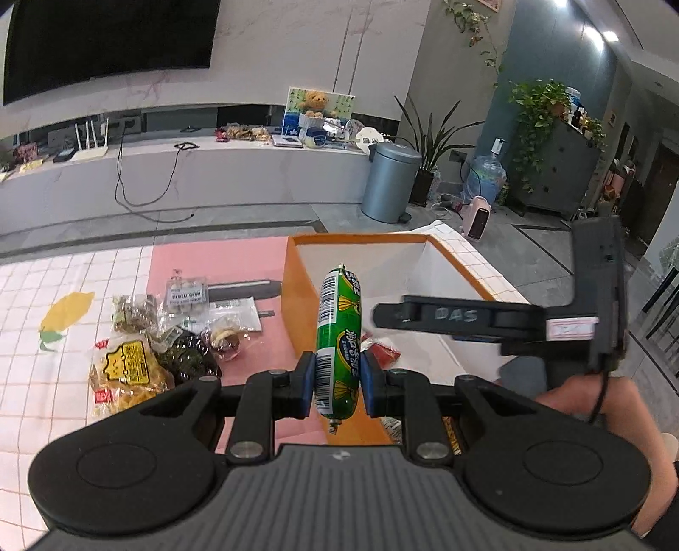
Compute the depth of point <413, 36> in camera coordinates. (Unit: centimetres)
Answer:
148.5 cm
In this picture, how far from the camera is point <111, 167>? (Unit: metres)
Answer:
1.125 m
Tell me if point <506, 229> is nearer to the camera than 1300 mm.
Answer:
nope
